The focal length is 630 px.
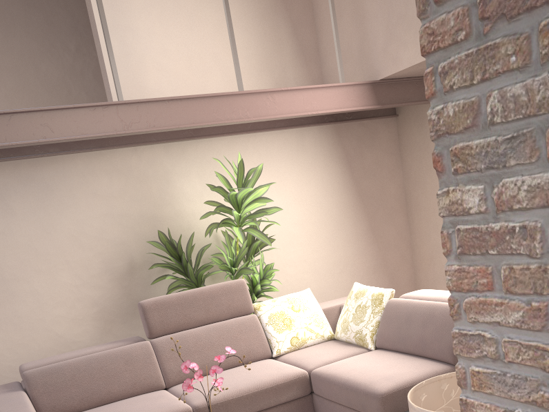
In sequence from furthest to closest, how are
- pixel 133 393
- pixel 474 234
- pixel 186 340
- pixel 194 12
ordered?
1. pixel 194 12
2. pixel 186 340
3. pixel 133 393
4. pixel 474 234

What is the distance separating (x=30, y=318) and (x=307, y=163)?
269 cm

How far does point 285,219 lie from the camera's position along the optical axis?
569cm

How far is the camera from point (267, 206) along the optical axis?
5.62m

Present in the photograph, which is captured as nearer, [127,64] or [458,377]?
[458,377]

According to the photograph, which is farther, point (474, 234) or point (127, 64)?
point (127, 64)

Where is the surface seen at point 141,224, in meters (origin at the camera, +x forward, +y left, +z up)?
(5.12, 1.06, -0.16)

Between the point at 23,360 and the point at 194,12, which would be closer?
the point at 23,360

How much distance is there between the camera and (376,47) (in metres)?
5.30

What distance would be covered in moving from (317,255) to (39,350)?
8.28ft

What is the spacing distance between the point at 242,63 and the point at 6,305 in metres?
2.76

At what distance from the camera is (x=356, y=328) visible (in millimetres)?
4203

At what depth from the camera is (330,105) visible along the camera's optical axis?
16.8ft

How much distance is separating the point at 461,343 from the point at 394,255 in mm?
4918

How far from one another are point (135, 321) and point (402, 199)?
285 cm

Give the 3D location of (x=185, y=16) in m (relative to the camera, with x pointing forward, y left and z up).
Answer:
(5.53, 0.71, 1.47)

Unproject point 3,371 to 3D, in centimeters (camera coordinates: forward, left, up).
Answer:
(457, 202, -121)

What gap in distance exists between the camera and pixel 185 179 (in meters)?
5.31

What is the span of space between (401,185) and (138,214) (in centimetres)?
260

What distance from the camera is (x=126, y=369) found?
12.8ft

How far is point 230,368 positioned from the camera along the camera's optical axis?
4.18 metres

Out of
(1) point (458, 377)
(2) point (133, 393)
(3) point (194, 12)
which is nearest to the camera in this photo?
(1) point (458, 377)

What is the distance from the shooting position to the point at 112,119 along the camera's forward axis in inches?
173
